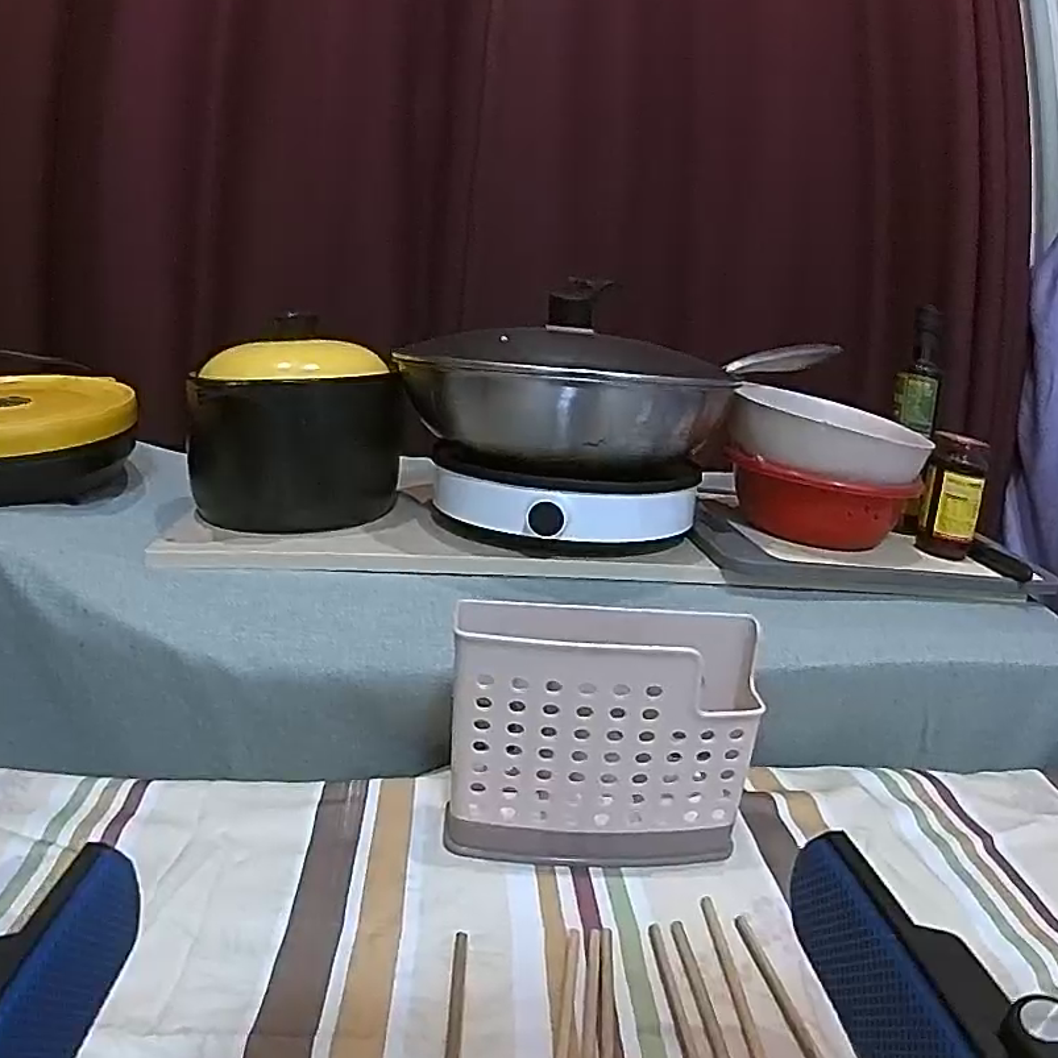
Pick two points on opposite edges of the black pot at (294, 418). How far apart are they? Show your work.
Actual size ≈ 20.1 cm
Edge pixels: (189, 424), (399, 424)
Apparent size = 399 - 189 = 210 px
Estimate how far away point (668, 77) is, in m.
0.893
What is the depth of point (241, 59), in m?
0.892
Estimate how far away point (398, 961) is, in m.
0.395
